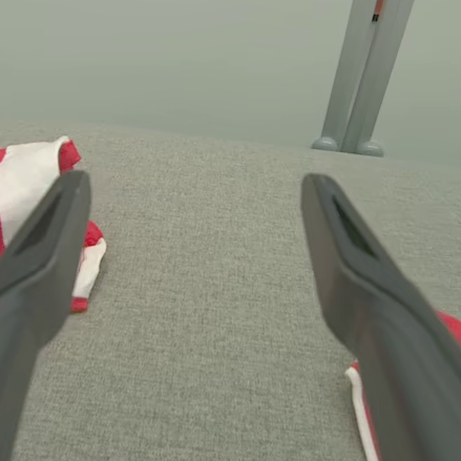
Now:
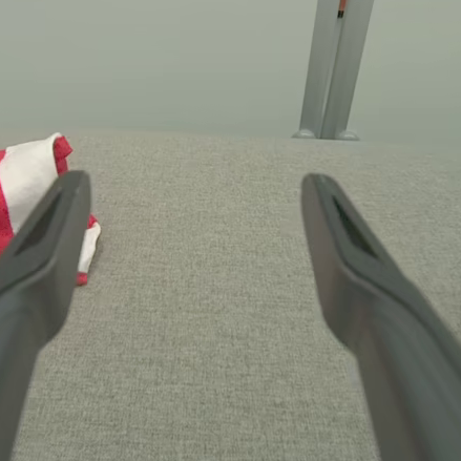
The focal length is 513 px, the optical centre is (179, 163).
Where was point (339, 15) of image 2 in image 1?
[374, 19]
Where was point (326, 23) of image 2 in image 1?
[358, 26]
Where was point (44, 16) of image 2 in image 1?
out of view
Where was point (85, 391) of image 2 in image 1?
[76, 447]
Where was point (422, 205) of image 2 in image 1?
out of view
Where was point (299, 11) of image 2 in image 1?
[332, 12]
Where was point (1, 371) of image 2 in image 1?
on the gripper
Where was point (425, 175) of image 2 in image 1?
out of view
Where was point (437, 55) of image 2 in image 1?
out of view
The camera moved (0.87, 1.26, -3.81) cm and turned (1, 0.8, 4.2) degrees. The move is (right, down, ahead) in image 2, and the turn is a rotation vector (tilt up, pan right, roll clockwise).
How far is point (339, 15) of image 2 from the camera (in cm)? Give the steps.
Match in image 1: (374, 19)
Lens distortion: small
With the camera's turn undone = (374, 19) rotated by (-1, -0.8, -4.2) degrees = (354, 16)
Shift in x = 354 − 339 = 15 px
Pixels from centre = 354 − 179 = 175 px
Depth = (focal length × move right − pixels from centre × move ahead) / shift = (513 × 0.87 − 175 × (-3.81)) / 15 = (446.31 − (-666.75)) / 15 = 1113.06 / 15 = 74.2 cm
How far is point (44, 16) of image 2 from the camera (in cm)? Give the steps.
Match in image 1: out of view, so can't triangulate
Depth ≈ 73.2 cm
